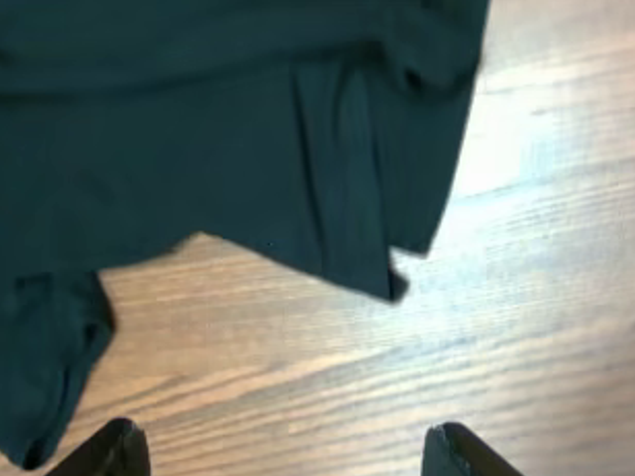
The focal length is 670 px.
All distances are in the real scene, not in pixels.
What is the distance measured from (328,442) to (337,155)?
19.1cm

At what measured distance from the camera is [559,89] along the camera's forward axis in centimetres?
41.8

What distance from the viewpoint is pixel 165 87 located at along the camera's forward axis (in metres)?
0.494

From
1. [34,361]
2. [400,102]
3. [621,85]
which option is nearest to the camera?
[621,85]

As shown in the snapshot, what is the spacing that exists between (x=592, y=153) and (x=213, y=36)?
27.0cm

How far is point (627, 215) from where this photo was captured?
0.404 m

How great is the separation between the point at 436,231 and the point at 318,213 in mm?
79

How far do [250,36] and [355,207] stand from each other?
147mm

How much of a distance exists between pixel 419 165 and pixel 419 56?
72mm

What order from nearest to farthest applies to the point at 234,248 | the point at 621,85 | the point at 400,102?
the point at 621,85, the point at 400,102, the point at 234,248

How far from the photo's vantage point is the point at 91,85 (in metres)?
0.507

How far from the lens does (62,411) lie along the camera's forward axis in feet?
1.668

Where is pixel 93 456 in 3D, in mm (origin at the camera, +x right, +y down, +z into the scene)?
(-26, 26, 78)

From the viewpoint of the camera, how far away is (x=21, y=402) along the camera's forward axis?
1.689ft

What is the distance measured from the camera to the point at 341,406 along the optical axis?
449 mm

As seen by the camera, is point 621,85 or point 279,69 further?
point 279,69

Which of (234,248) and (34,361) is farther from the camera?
(34,361)

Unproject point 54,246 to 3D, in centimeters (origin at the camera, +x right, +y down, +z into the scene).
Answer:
(-20.6, 0.6, 51.3)

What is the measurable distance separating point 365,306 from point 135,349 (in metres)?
0.179

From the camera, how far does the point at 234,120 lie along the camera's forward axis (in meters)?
0.476

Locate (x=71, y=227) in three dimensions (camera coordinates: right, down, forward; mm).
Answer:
(-192, -8, 510)

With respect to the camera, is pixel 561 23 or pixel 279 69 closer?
pixel 561 23

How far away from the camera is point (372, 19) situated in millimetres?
448
